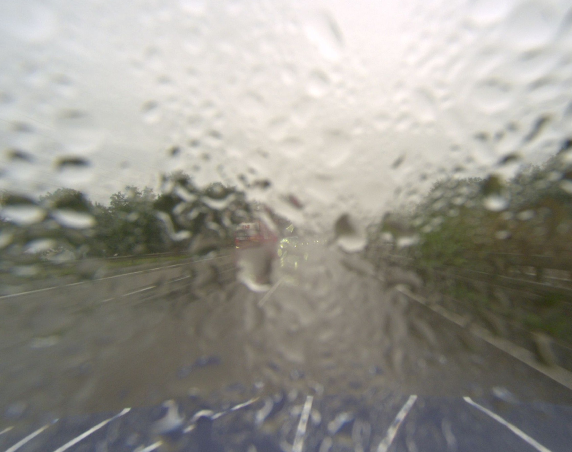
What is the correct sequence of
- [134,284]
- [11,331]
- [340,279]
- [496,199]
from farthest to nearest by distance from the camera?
[496,199] > [134,284] > [340,279] > [11,331]

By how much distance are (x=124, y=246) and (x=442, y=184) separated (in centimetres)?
7282

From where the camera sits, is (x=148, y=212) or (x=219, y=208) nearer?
(x=148, y=212)

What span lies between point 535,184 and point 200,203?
192ft

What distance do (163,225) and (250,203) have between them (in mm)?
27329

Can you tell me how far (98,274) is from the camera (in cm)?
1790

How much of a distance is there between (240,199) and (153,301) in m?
67.0

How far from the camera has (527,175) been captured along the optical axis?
43.6m

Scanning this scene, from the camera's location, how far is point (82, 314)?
7.70m

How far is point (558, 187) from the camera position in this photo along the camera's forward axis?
34.5 meters

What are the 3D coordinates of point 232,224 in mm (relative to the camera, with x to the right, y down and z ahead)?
(-10528, -133, 63221)

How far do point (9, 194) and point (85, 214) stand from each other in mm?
7102

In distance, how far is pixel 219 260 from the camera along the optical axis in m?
27.4

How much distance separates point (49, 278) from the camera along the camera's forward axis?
16.5 metres

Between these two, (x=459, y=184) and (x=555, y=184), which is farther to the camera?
(x=459, y=184)

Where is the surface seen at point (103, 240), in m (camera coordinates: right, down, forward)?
(-23.92, 2.09, 42.51)

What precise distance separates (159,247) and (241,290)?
157ft

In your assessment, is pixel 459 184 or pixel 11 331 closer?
pixel 11 331

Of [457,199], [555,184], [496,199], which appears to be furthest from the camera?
[457,199]

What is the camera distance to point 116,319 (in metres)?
6.94

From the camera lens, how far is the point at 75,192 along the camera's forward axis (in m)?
71.1

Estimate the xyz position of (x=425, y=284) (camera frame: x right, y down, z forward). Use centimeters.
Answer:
(448, 188, 935)

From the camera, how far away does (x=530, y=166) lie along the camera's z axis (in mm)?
44463
